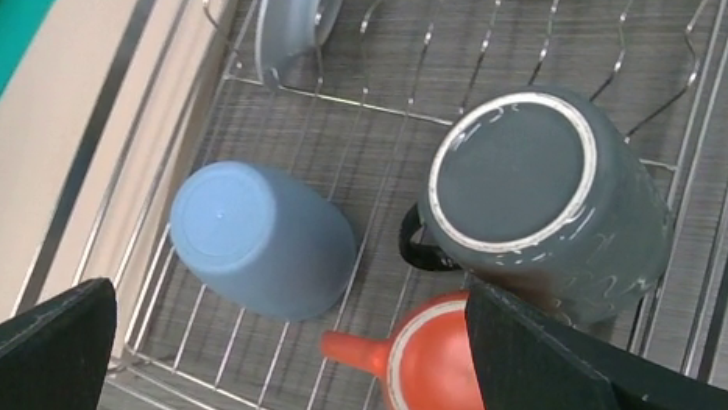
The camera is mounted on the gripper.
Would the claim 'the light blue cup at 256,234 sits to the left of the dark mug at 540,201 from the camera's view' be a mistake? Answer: No
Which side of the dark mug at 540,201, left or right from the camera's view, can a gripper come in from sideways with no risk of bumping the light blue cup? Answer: Right
